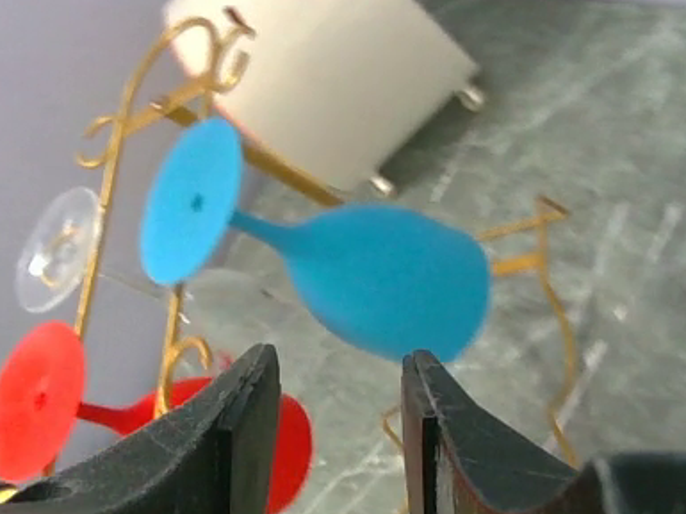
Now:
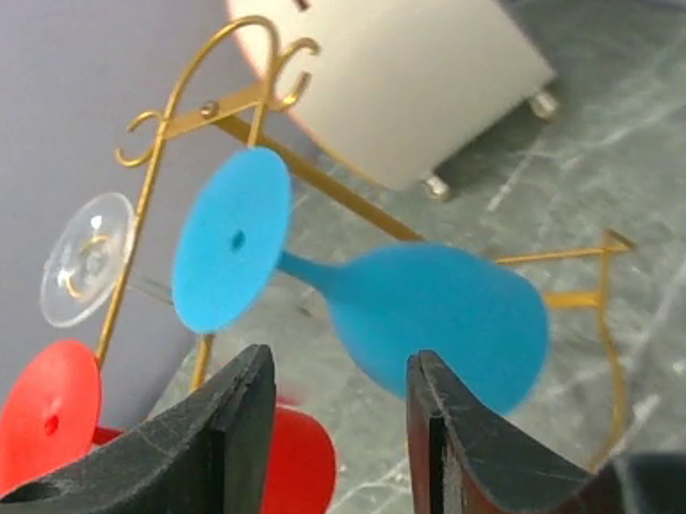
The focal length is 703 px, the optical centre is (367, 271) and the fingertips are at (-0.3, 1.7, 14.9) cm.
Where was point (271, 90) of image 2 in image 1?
[214, 76]
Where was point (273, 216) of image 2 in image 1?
[227, 177]
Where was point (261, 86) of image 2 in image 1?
[203, 78]
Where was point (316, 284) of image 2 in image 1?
[270, 241]
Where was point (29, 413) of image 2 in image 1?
[17, 392]
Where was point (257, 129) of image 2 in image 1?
[205, 110]
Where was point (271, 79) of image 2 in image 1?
[213, 68]
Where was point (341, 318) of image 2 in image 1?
[297, 272]
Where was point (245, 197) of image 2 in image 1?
[200, 163]
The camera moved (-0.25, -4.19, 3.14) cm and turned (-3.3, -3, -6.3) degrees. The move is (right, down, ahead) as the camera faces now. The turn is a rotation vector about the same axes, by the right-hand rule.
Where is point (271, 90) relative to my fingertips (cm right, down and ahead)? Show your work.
Same point in image 1: (214, 76)
Lens distortion: small
Without the rotation = (214, 76) rotated by (3.3, 3, 6.3) degrees = (274, 20)
Shift in y = 20 - 90 = -70 px
Pixels from centre = 20 - 271 = -251 px
Depth = (focal length * move down - pixels from centre * move ahead) / shift = (703 * (-4.19) - (-251) * 3.14) / (-70) = (-2945.57 - (-788.14)) / (-70) = -2157.43 / (-70) = 30.8 cm
Right of the camera = (x - centre x) * depth / focal length = (271 - 367) * 30.8 / 703 = -4.2 cm
Down from the camera = (y - centre y) * depth / focal length = (90 - 271) * 30.8 / 703 = -7.9 cm
Offset = (right, down, depth) - fingertips = (-4.2, -7.9, 30.8) - (-0.3, 1.7, 14.9) = (-3.9, -9.6, 15.9) cm
Between the fingers? no
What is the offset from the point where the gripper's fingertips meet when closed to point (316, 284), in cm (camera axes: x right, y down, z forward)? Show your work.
Same point in image 1: (270, 241)
Lens distortion: small
Without the rotation = (270, 241) rotated by (3.3, 3, 6.3) degrees = (313, 192)
Shift in y = 192 - 284 = -92 px
Pixels from centre = 192 - 271 = -79 px
Depth = (focal length * move down - pixels from centre * move ahead) / shift = (703 * (-4.19) - (-79) * 3.14) / (-92) = (-2945.57 - (-248.06)) / (-92) = -2697.51 / (-92) = 29.3 cm
Right of the camera = (x - centre x) * depth / focal length = (316 - 367) * 29.3 / 703 = -2.1 cm
Down from the camera = (y - centre y) * depth / focal length = (284 - 271) * 29.3 / 703 = 0.5 cm
Offset = (right, down, depth) - fingertips = (-2.1, 0.5, 29.3) - (-0.3, 1.7, 14.9) = (-1.8, -1.2, 14.4) cm
Between the fingers? no
